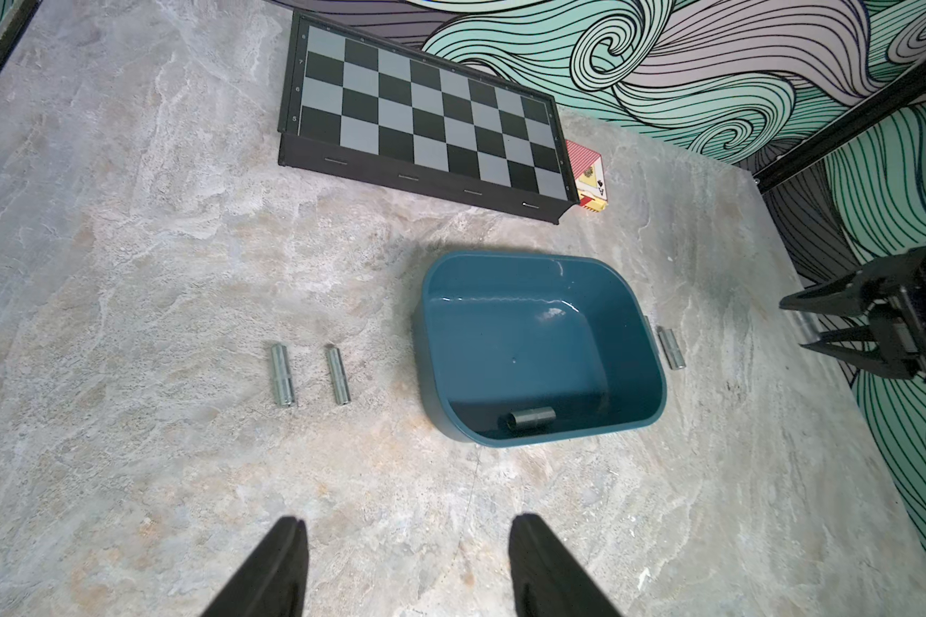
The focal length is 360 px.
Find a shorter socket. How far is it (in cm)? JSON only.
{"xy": [338, 379], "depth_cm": 30.7}
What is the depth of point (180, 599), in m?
0.235
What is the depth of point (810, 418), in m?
0.487
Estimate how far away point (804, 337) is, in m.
0.557
